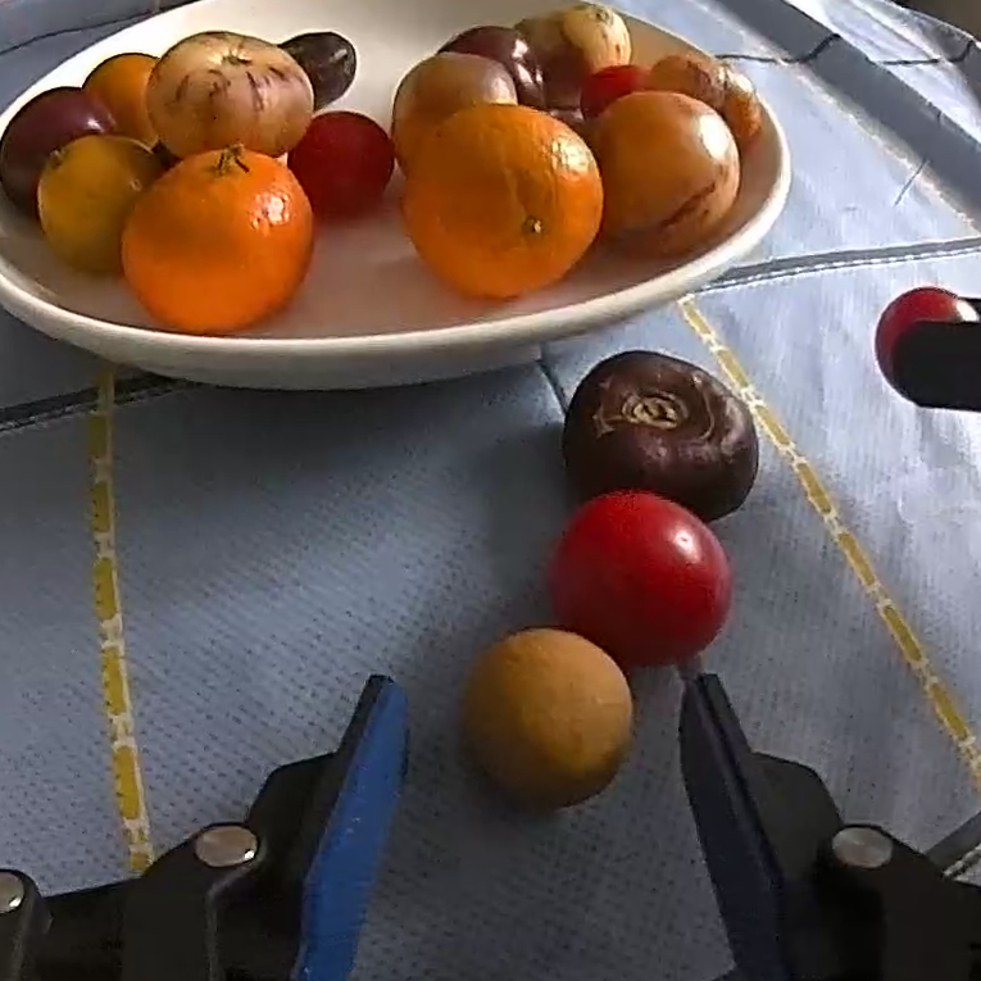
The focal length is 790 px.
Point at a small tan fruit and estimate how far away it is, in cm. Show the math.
Location: (545, 716)
Opposite edges: (472, 669), (620, 767)
Size in the image = √((620 − 472)² + (767 − 669)²) = 178 px
Real size ≈ 2.8 cm
Depth = focal length × real size / size in the image = 790 × 2.8 / 178 = 12.4 cm
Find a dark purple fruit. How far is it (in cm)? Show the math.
Location: (659, 431)
Opposite edges: (564, 418), (759, 448)
Size in the image = √((759 − 564)² + (448 − 418)²) = 197 px
Real size ≈ 4.1 cm
Depth = focal length × real size / size in the image = 790 × 4.1 / 197 = 16.4 cm
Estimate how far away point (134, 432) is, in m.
0.166
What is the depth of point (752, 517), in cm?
17.2
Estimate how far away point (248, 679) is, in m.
0.136
